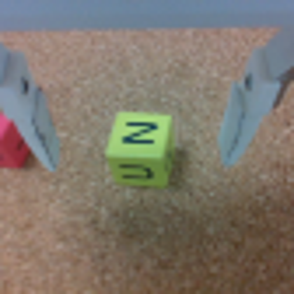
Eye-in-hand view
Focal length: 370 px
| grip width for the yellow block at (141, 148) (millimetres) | 38 |
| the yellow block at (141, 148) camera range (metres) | 0.209 |
